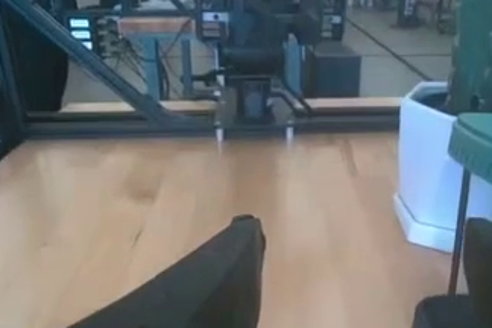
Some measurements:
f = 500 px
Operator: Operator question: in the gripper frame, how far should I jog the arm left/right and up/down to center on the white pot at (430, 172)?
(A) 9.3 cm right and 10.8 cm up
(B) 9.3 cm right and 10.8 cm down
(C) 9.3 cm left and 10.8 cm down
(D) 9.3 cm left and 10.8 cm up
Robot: (B)
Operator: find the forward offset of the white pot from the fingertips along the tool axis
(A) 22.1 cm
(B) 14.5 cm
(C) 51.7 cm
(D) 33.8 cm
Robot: (D)
